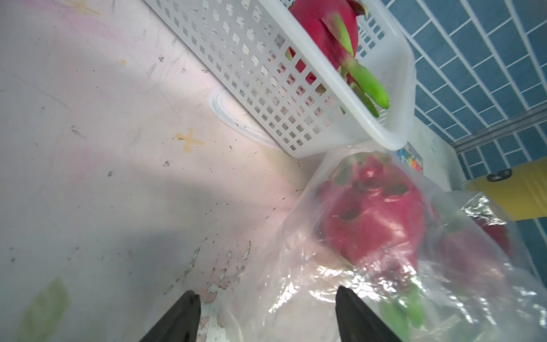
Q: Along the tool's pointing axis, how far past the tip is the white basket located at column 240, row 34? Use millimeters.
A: 132
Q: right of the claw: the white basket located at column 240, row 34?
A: nope
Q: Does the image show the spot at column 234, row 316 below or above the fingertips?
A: below
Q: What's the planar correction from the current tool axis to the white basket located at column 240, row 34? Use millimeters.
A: 23 to the left, then 119 up
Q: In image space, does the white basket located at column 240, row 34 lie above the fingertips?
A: yep
